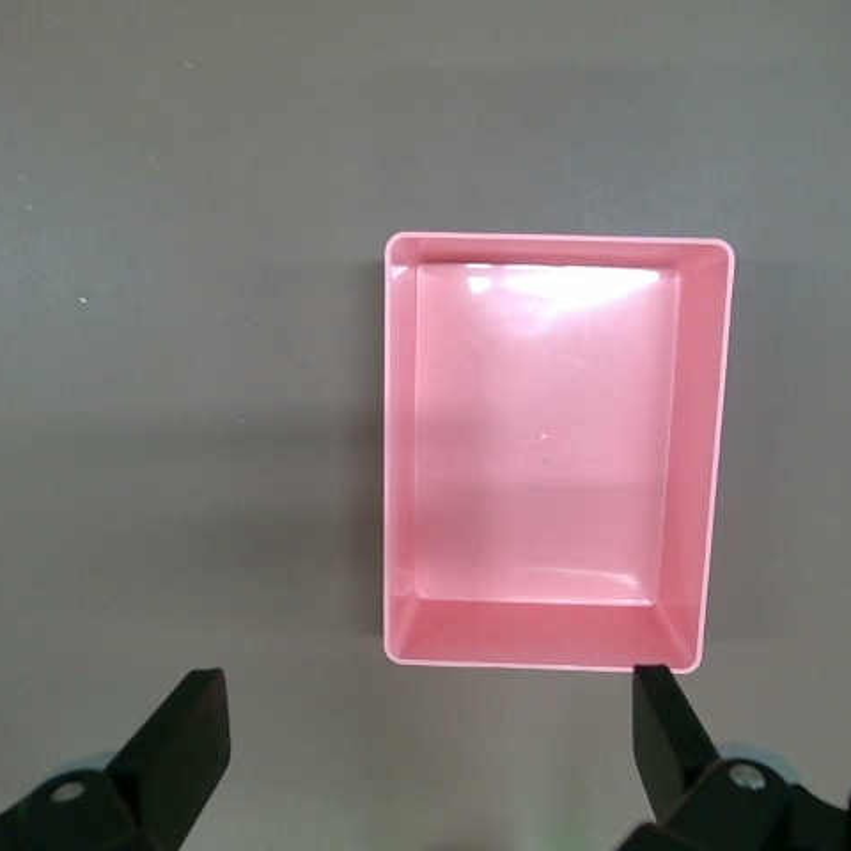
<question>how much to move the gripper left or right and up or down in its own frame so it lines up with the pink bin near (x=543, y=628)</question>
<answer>Right by 7.1 cm and down by 15.5 cm.</answer>
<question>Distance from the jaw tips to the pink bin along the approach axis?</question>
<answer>Approx. 39.5 cm.</answer>
